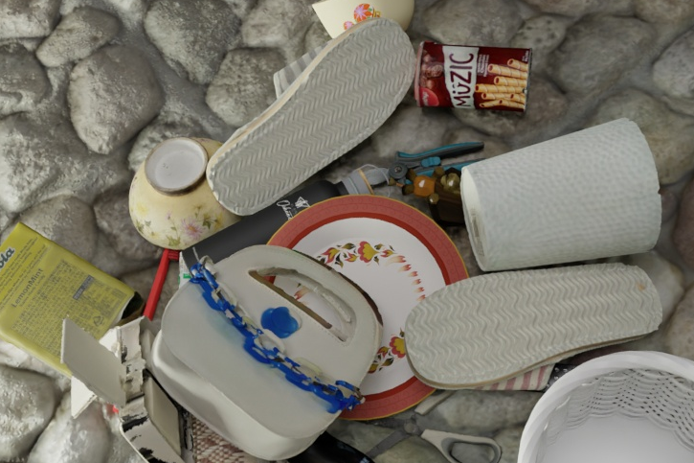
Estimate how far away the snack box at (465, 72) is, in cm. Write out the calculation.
Edges: (415, 72), (529, 81)
Physical span ≈ 12.5 cm
Apparent span = sqrt((529 - 415)^2 + (81 - 72)^2) = 114 px
Focal length ≈ 880 px
Distance from the camera = focal length * physical span / apparent span = 880 * 12.5 / 114 = 96.5 cm
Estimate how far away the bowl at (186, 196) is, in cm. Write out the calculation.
Edges: (183, 137), (183, 250)
Physical span ≈ 12.5 cm
Apparent span = 250 - 137 = 113 px
Distance from the camera = focal length * physical span / apparent span = 880 * 12.5 / 113 = 97.3 cm
